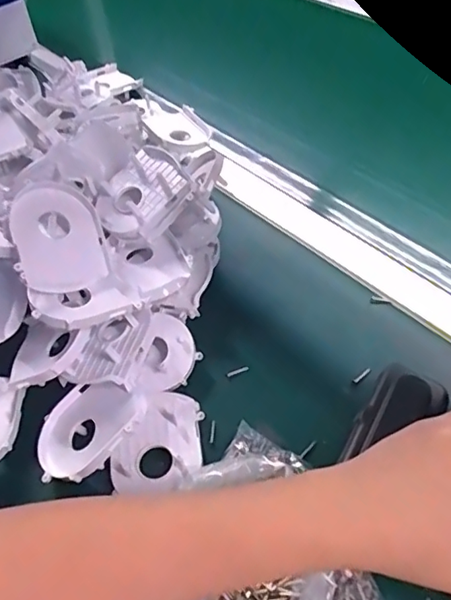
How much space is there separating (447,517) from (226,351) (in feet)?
0.696

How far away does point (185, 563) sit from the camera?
27.6 cm

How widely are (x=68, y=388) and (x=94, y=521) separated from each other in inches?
5.31

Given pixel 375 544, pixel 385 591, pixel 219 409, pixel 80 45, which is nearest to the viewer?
pixel 375 544

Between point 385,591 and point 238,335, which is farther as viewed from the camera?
point 238,335

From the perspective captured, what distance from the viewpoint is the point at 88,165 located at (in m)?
0.432

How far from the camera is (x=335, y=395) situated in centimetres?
41.3

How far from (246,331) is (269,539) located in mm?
194

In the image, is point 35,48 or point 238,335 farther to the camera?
point 35,48

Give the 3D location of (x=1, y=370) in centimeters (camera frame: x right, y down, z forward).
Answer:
(-18.1, 5.7, 42.4)

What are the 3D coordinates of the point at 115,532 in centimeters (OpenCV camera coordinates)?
(-5.7, 12.0, 27.7)

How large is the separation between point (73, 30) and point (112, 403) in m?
1.150

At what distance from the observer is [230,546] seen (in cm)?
27.6

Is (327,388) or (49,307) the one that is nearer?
(49,307)

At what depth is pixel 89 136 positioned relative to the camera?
444 mm

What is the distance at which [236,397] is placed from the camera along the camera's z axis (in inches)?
16.44

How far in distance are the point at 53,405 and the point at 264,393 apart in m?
0.160

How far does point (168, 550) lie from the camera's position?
0.276m

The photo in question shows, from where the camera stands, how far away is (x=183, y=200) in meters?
0.426

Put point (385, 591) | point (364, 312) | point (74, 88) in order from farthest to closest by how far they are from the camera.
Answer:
point (74, 88) → point (364, 312) → point (385, 591)

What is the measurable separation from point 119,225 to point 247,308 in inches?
5.09

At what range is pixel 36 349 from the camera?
1.349 ft

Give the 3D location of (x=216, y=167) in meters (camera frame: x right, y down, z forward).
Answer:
(-0.007, -0.114, 0.449)
